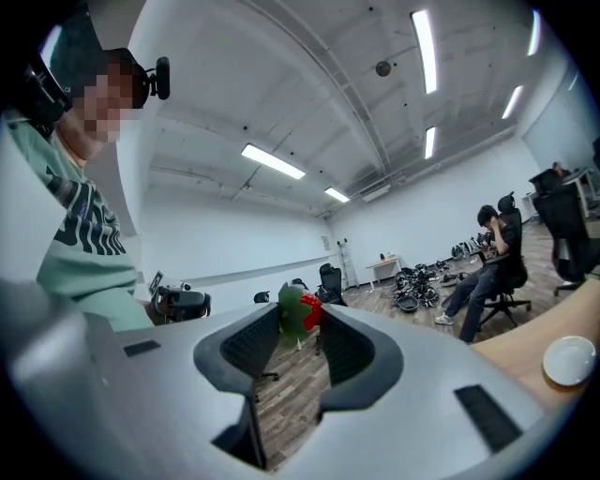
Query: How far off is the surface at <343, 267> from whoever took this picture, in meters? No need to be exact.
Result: Its depth is about 5.3 m.
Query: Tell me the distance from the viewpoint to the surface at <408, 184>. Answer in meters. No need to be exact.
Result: The camera is 3.8 m from the surface at <408, 184>.
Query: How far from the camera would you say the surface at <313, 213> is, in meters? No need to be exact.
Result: It's 5.0 m away.
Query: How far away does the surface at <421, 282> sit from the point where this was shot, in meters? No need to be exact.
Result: Somewhere near 2.6 m.
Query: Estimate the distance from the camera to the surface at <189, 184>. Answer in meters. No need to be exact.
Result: About 2.1 m.
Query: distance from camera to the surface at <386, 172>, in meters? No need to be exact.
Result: Its depth is about 3.8 m.
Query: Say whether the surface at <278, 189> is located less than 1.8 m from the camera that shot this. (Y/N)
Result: N
